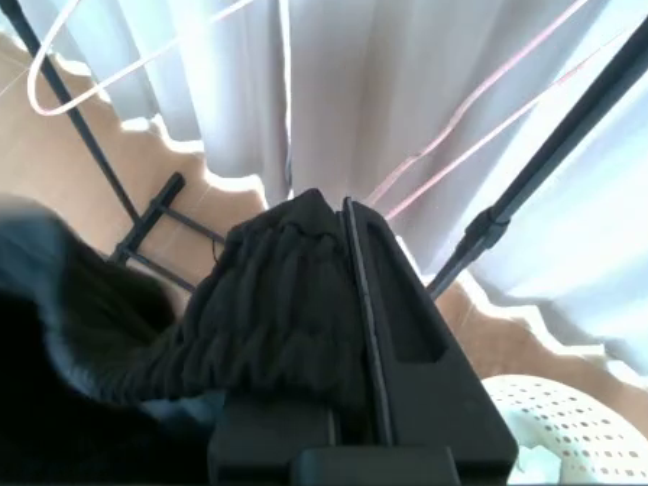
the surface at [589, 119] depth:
33.1 cm
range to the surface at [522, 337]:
129.4 cm
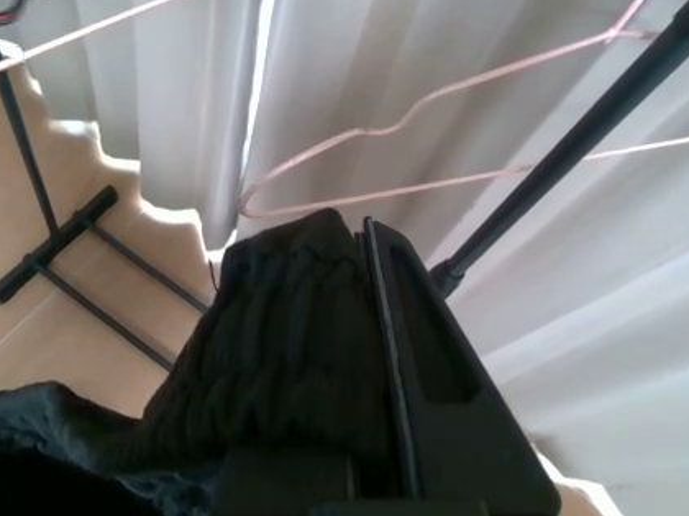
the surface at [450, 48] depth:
68.2 cm
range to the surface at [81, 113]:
140.4 cm
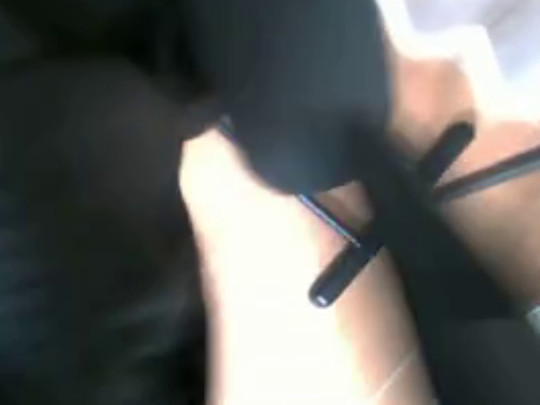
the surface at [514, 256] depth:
120.4 cm
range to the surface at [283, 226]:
118.2 cm
